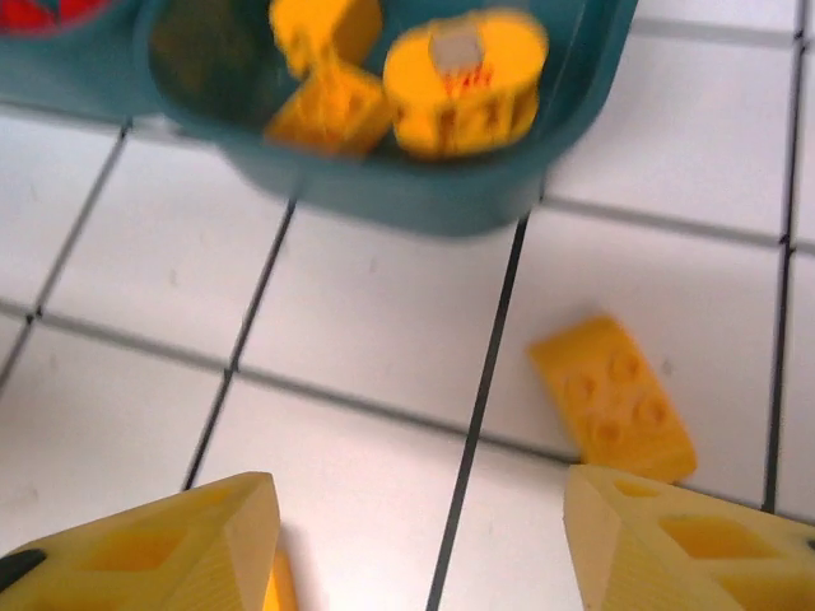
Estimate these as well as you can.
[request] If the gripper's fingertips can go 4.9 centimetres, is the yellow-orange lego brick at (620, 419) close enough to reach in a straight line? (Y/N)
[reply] N
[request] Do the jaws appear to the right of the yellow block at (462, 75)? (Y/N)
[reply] N
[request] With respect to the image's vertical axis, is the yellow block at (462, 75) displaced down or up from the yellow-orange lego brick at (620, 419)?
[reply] up
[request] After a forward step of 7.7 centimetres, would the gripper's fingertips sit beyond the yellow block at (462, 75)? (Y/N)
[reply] N
